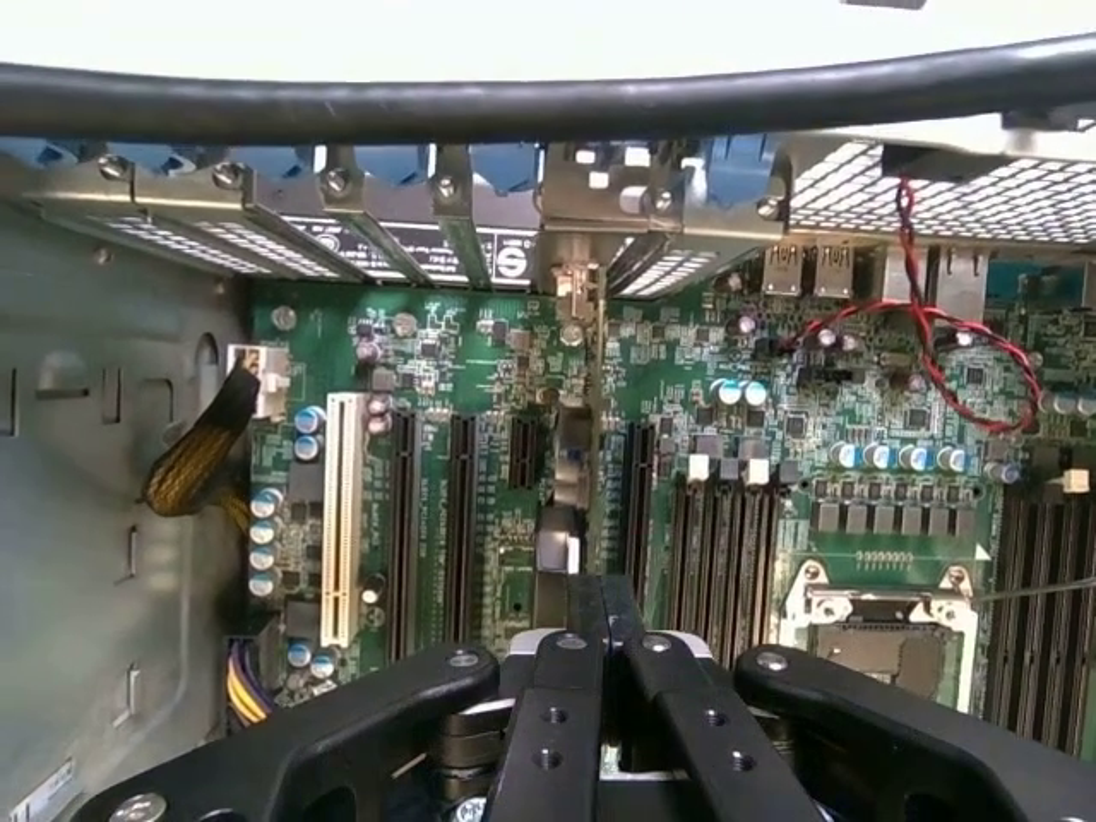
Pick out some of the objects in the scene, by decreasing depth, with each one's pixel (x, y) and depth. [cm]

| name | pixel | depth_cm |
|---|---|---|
| black memory slot | [1038, 661] | 25.3 |
| green motherboard | [821, 497] | 24.5 |
| black memory slot | [721, 629] | 24.4 |
| black memory slot | [697, 538] | 24.1 |
| black memory slot | [684, 497] | 24.0 |
| black memory slot | [461, 519] | 23.7 |
| black memory slot | [639, 458] | 23.5 |
| black memory slot | [720, 495] | 23.2 |
| black memory slot | [405, 459] | 23.1 |
| white pci slot | [345, 432] | 22.4 |
| black power cable bundle | [189, 476] | 16.8 |

